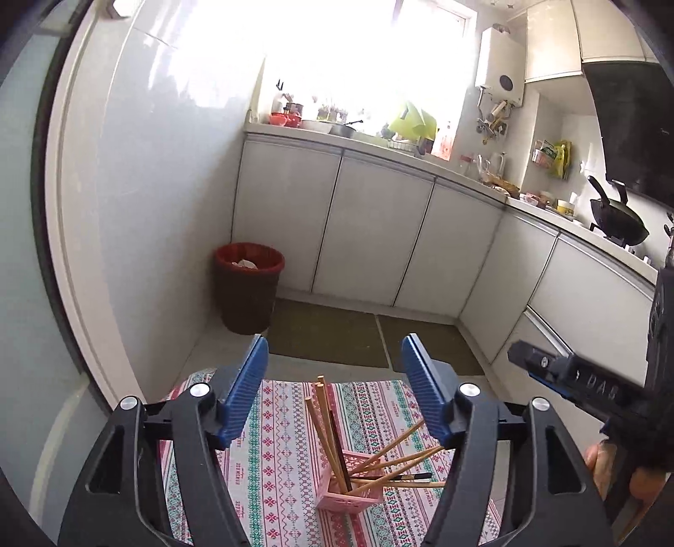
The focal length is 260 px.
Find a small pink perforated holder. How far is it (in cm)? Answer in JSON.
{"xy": [328, 498], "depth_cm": 23.5}
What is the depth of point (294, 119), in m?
1.015
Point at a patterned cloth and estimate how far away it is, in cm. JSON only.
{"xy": [272, 466], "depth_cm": 32.7}
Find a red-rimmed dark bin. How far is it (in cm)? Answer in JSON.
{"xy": [244, 291], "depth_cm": 87.1}
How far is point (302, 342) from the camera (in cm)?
100.6
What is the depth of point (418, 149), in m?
1.302
